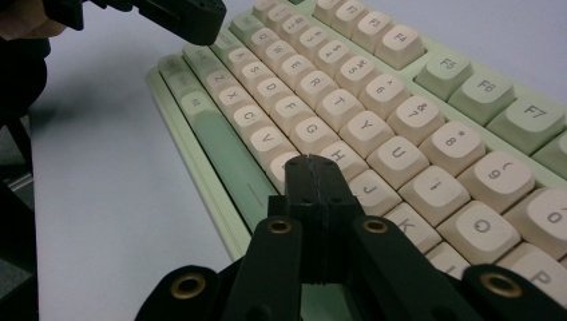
Which is closest to the camera between the point at (464, 293) and the green space bar near (222, 150)?
Answer:
The point at (464, 293)
Along the viewing direction, how far away is the point at (333, 64)? Round it.
Answer:
6 inches
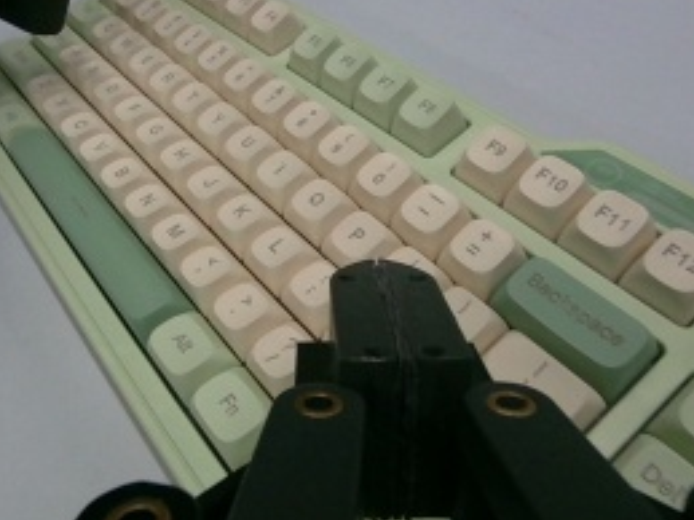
Which is closest to the camera between the point at (322, 156) and the point at (574, 376)?
Answer:
The point at (574, 376)
Along the viewing direction, how far away is the keyboard near (202, 151)? Round it.
Answer:
8 inches
